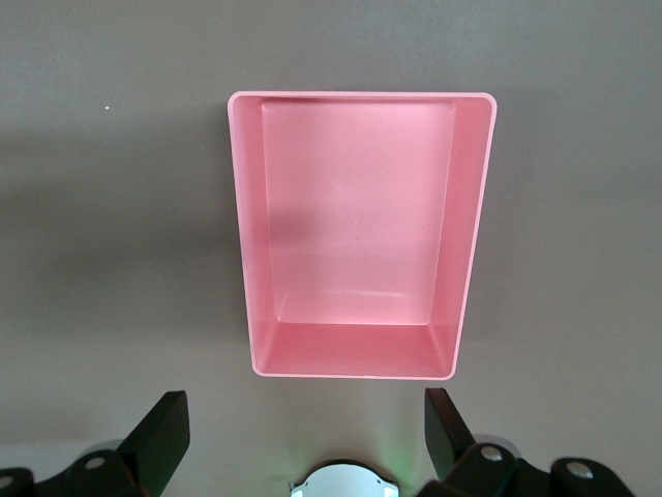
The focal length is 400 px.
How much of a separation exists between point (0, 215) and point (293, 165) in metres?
0.39

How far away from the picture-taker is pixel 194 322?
22.52 inches

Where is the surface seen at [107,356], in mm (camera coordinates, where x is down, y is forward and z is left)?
(162, 603, 344)

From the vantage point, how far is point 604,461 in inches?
25.98

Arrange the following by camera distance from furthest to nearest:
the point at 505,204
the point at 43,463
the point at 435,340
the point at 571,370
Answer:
the point at 43,463 → the point at 571,370 → the point at 435,340 → the point at 505,204

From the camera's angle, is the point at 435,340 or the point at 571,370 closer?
the point at 435,340

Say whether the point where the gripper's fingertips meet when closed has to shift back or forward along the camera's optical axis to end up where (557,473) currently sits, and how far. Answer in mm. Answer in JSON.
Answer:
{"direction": "back", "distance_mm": 69}

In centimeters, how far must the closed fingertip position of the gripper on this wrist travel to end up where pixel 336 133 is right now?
35.4

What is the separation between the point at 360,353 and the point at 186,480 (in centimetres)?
45.7

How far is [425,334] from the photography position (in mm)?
548

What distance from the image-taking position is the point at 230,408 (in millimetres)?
638

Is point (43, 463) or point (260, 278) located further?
point (43, 463)

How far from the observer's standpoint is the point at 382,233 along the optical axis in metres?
0.51

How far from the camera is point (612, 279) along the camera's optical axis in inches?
20.59

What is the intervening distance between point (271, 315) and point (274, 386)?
0.14 meters

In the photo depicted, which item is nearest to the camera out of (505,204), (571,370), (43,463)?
(505,204)

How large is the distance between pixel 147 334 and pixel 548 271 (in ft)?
1.86

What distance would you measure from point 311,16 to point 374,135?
13.9 centimetres

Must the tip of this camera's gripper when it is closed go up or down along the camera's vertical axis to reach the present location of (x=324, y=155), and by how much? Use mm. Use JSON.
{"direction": "up", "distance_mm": 171}

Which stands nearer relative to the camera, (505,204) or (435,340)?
(505,204)

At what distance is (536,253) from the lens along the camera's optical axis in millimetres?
512

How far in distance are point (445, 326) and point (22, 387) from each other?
66.3 centimetres

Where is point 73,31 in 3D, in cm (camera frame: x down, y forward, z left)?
(-23.4, 42.4, 27.7)

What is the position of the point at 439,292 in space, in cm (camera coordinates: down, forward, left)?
(5.5, 51.6, -13.6)

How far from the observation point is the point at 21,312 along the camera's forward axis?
1.887ft

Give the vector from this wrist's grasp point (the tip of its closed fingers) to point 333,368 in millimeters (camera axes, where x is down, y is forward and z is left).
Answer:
(85, 327, -11)

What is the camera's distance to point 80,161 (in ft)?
1.58
